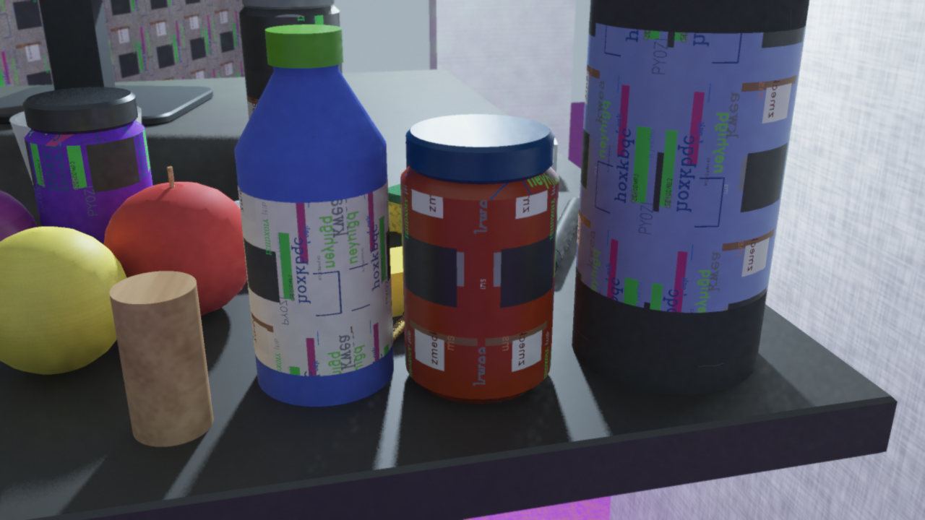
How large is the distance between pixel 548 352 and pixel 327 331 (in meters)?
0.10

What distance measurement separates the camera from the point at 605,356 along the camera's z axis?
38.5 centimetres

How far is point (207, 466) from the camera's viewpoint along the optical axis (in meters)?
0.33

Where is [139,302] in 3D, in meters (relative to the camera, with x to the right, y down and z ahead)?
(-0.120, 0.016, 0.316)

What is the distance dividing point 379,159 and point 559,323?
147mm

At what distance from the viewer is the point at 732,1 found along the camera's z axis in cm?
31.3

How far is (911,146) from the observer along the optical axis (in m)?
0.77

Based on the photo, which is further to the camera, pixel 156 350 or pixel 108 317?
pixel 108 317

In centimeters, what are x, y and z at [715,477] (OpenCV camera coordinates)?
(10.8, 9.3, 36.5)

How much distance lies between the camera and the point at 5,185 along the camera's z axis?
66.9 centimetres

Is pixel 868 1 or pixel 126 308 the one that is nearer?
pixel 126 308

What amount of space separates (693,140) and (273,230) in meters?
0.17

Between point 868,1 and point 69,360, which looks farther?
point 868,1

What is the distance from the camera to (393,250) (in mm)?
470

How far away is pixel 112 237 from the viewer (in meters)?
0.42

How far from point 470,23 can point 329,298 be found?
8.064 ft

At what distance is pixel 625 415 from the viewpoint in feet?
1.18
